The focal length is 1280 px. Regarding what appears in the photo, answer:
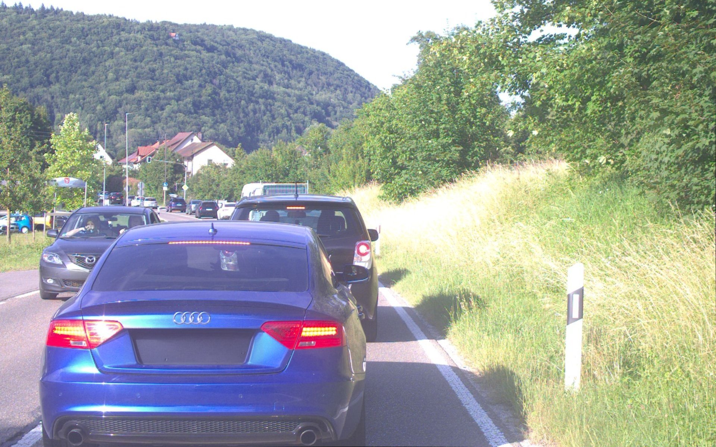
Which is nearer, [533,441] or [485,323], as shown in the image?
[533,441]

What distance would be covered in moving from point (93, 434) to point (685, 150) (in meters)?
15.5

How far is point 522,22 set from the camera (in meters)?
27.0

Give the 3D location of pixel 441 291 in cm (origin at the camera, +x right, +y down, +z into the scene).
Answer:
(128, 107, 1914)

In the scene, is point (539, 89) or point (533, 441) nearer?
point (533, 441)

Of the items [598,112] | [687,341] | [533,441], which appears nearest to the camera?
[533,441]

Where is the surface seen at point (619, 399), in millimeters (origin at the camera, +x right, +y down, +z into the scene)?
(1823, 1240, 8813)

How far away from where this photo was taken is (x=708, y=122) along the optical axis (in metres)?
17.0

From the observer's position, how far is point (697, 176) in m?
20.2

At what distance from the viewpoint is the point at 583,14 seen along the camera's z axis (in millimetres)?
27763

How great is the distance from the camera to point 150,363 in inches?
258

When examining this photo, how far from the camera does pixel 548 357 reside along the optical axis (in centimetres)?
1119

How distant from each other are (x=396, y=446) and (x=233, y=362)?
71.6 inches

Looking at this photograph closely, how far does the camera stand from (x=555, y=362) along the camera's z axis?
1078 centimetres

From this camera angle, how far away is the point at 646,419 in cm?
827

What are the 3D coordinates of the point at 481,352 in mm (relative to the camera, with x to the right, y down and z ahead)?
(1224, 1290, 12421)

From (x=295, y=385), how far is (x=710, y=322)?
5622 mm

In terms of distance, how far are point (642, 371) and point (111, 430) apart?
5328mm

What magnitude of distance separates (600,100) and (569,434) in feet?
67.5

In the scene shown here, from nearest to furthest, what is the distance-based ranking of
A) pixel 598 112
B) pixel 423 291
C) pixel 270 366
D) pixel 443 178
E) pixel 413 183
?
pixel 270 366
pixel 423 291
pixel 598 112
pixel 443 178
pixel 413 183

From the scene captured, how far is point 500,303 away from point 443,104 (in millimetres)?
40322

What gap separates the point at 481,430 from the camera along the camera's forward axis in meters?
8.59

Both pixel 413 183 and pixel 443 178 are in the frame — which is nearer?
pixel 443 178
